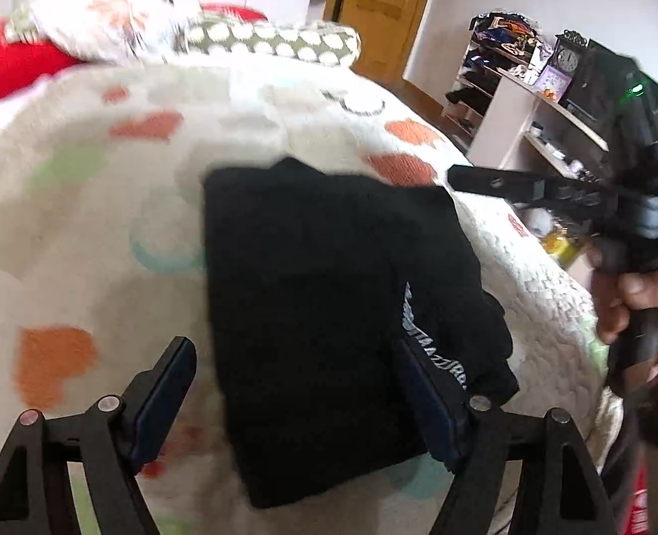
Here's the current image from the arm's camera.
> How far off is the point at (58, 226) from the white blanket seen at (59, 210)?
about 2.2cm
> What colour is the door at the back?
The door at the back is brown.
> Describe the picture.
A folded black garment lies on a bed with a heart-patterned cover, with black gripper fingers in front, a hand holding another black device on the right, and shelves in the background.
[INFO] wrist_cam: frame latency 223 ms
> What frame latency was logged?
The logged frame latency was 223 ms.
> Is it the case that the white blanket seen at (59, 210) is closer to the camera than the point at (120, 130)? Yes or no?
yes
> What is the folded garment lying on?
The folded garment is lying on the bed.
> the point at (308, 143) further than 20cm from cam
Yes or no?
yes
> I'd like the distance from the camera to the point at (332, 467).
about 11.7cm
